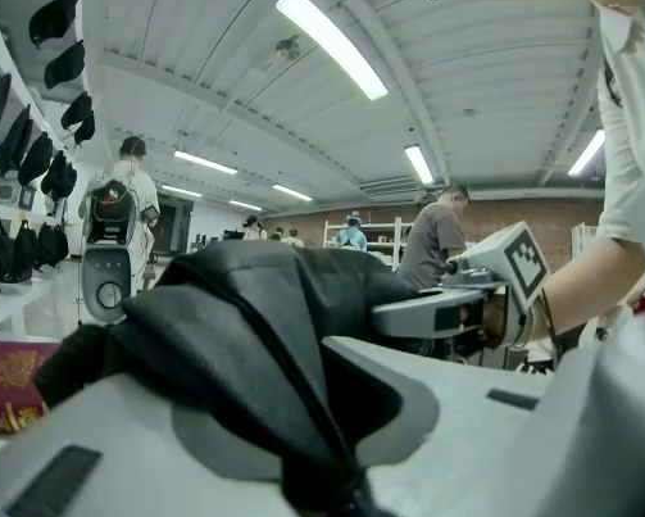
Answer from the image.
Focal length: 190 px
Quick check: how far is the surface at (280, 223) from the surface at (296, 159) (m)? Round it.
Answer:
About 2.0 meters.
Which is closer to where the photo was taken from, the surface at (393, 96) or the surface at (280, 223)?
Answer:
The surface at (393, 96).
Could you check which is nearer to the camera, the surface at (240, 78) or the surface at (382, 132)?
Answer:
The surface at (240, 78).
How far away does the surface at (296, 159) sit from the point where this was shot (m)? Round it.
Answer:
About 3.6 meters.
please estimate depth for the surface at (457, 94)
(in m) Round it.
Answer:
About 1.5 meters.
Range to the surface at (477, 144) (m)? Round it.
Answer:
About 2.3 meters.
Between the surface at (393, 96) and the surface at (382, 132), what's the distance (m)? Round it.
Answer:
About 0.8 meters.
